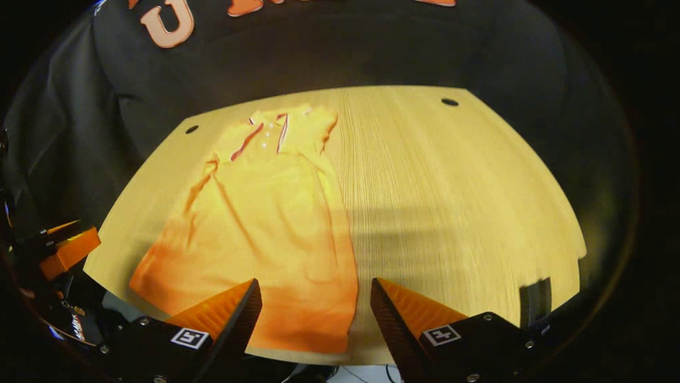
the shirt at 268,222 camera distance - 11 inches
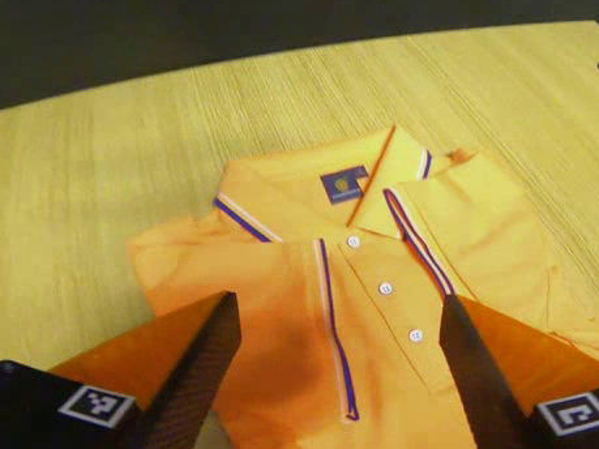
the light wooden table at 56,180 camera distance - 14 inches
